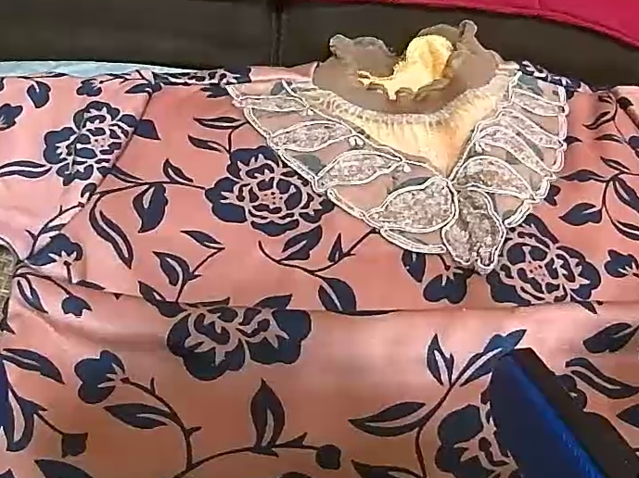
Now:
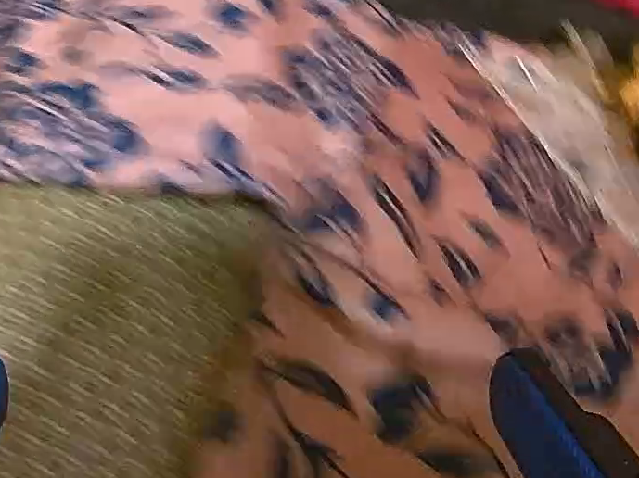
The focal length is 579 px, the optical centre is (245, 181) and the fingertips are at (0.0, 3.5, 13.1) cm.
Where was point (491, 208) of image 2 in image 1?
[212, 217]
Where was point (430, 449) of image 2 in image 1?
[118, 405]
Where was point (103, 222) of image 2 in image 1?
out of view
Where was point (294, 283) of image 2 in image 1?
[21, 300]
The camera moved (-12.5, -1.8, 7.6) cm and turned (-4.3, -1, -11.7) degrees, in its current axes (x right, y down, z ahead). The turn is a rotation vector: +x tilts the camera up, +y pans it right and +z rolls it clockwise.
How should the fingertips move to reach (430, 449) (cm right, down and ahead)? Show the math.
In image 1: (118, 405)
Lens distortion: too large to triangulate
Estimated depth ≈ 16.1 cm
Right of the camera ≈ 5.8 cm
Down from the camera ≈ 8.4 cm
Offset = (right, down, depth) − fingertips = (5.8, 8.4, 16.1) − (0.0, 3.5, 13.1) = (5.8, 4.9, 3.0) cm
If I closed now, would that point be between the fingertips? no
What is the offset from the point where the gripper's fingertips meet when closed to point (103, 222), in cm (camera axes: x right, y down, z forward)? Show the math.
In image 1: out of view, so can't triangulate
Estimated depth ≈ 20.1 cm
Right of the camera = (x − centre x) × depth ÷ focal length = (103 − 245) × 20.1 ÷ 579 = -4.9 cm
Down from the camera = (y − centre y) × depth ÷ focal length = (222 − 181) × 20.1 ÷ 579 = 1.4 cm
Offset = (right, down, depth) − fingertips = (-4.9, 1.4, 20.1) − (0.0, 3.5, 13.1) = (-4.9, -2.1, 7.0) cm
If I closed now, would that point be between the fingertips? no
